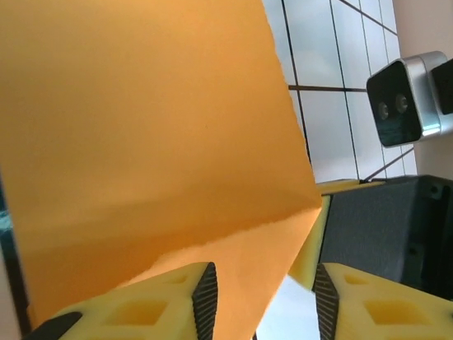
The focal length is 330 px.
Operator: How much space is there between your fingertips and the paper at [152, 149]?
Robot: 0.079 meters
